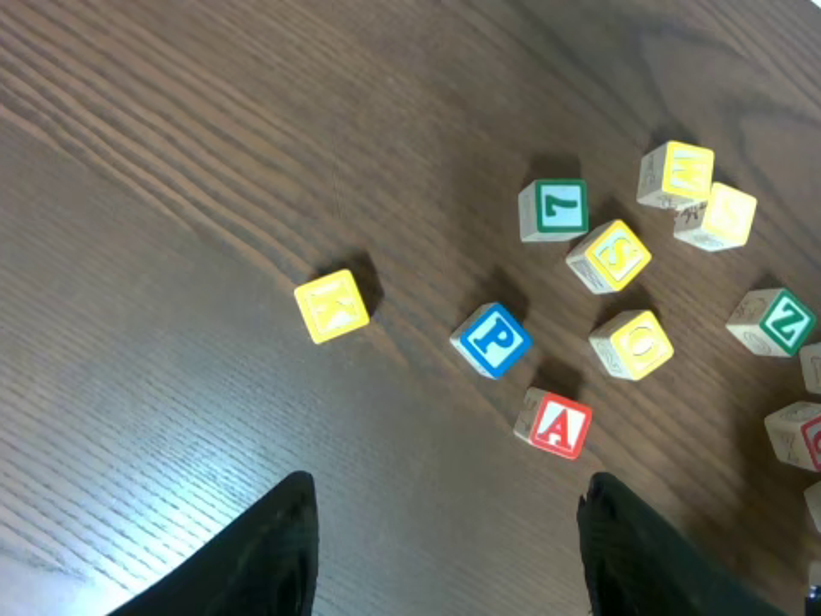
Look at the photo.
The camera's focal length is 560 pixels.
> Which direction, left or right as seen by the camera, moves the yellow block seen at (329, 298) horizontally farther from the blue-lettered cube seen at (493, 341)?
left
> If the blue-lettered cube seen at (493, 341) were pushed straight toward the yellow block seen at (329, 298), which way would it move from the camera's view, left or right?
left
